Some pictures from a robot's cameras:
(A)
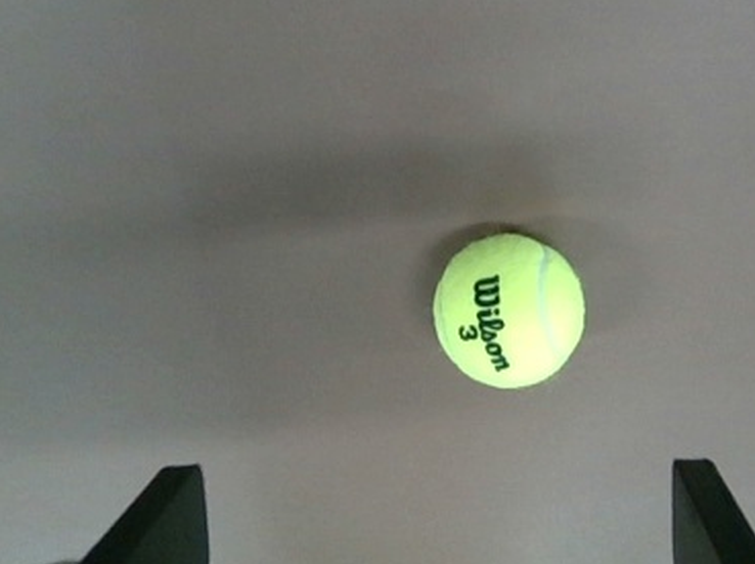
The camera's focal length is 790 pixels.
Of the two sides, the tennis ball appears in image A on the right.
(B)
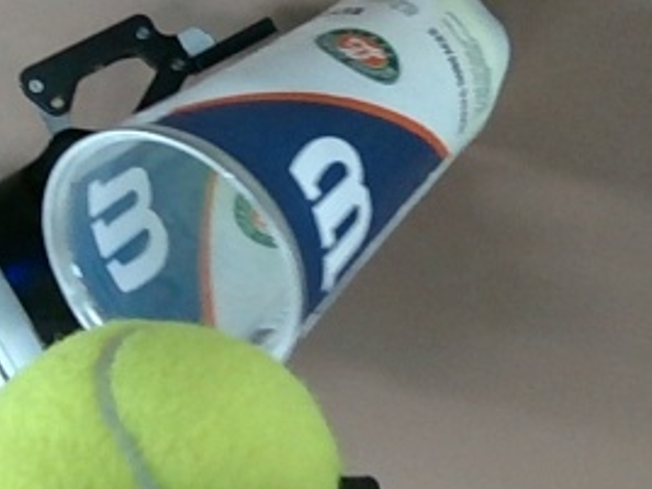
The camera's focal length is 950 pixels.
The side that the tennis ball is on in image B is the left.
